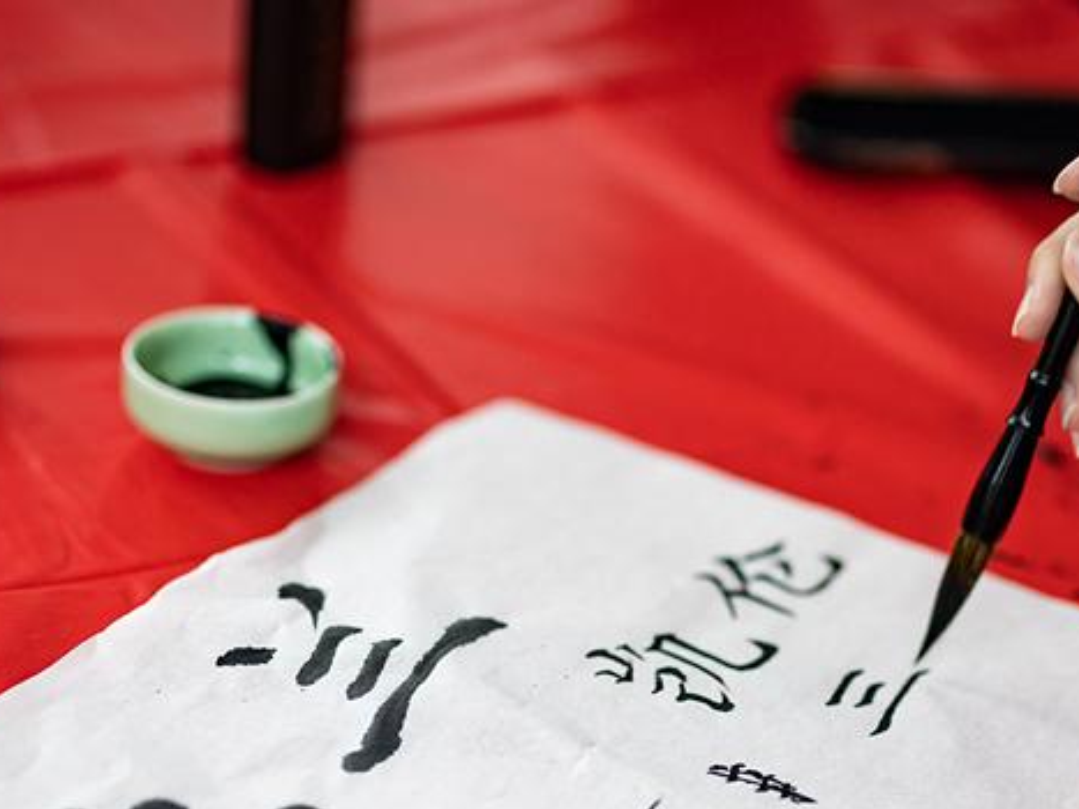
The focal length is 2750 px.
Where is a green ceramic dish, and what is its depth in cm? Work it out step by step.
Location: (229, 384)
Opposite edges: (123, 375), (338, 394)
Span in the image = √((338 − 123)² + (394 − 375)²) = 216 px
Real span ≈ 7.0 cm
Depth = focal length × real span ÷ span in the image = 2750 × 7.0 ÷ 216 = 89.1 cm
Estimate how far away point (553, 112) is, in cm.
113.5
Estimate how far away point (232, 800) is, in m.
0.745
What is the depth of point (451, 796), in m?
0.755
